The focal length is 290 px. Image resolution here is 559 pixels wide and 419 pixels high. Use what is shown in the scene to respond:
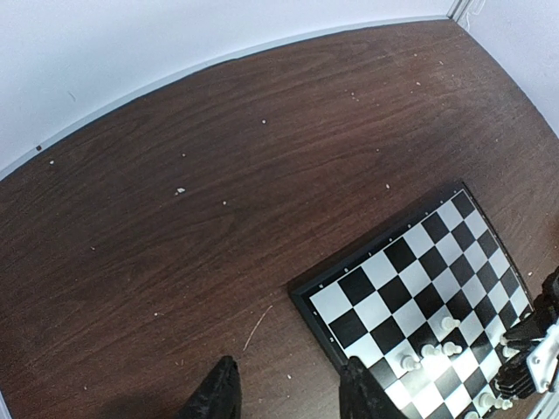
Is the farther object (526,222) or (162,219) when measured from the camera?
(526,222)

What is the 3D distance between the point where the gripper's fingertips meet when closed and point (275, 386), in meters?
0.210

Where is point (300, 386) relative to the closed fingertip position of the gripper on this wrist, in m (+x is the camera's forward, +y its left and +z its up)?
(0.175, -0.012, -0.119)

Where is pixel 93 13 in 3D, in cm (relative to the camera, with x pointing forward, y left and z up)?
(23.8, 22.9, 24.2)

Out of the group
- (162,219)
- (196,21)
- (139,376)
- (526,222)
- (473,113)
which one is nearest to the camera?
(139,376)

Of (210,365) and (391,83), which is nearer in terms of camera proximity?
(210,365)

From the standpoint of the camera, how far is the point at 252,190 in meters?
0.334

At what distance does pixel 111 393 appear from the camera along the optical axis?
9.47 inches

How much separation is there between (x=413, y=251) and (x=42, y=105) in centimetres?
52.0

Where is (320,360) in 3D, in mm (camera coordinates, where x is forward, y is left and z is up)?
(279, -35, -148)

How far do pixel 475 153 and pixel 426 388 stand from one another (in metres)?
0.352

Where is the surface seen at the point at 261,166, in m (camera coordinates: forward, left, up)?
(0.346, 0.031, 0.062)

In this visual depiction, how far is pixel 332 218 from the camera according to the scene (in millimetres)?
333

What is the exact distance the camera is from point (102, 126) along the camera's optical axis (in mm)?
345

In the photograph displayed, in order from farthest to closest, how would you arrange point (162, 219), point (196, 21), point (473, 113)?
point (473, 113)
point (196, 21)
point (162, 219)

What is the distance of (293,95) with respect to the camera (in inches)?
15.29

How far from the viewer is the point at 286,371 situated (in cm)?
27.3

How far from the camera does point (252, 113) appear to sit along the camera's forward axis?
0.371 m

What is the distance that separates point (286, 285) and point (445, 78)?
46.6 centimetres

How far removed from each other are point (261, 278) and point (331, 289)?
0.073 m

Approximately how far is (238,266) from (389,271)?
0.162 metres

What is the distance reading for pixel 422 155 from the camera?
14.91 inches

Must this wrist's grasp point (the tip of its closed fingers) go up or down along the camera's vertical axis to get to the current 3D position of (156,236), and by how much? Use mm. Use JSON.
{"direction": "up", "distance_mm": 33}

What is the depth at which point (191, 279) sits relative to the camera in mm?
294

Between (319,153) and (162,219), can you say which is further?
(319,153)

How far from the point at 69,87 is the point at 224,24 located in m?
0.240

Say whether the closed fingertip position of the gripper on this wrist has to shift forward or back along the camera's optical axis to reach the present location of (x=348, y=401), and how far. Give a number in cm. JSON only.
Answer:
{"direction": "back", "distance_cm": 2.0}
